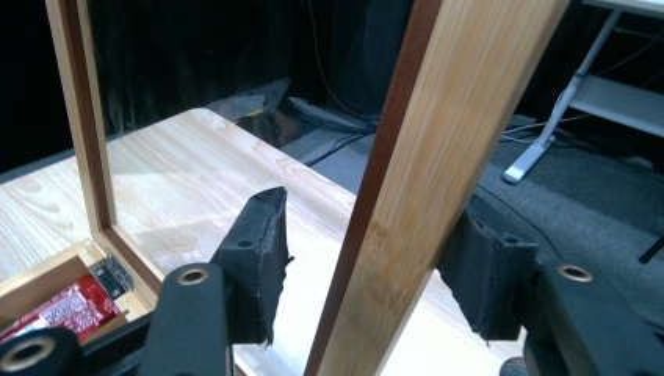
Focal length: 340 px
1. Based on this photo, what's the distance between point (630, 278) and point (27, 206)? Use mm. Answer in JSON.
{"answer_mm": 1558}
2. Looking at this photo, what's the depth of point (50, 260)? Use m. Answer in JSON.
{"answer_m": 0.239}
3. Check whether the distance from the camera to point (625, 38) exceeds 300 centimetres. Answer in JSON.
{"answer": false}
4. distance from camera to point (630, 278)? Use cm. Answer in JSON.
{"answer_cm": 112.9}
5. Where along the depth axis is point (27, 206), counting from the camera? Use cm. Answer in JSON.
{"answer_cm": 37.1}
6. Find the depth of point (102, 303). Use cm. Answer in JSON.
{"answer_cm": 23.3}
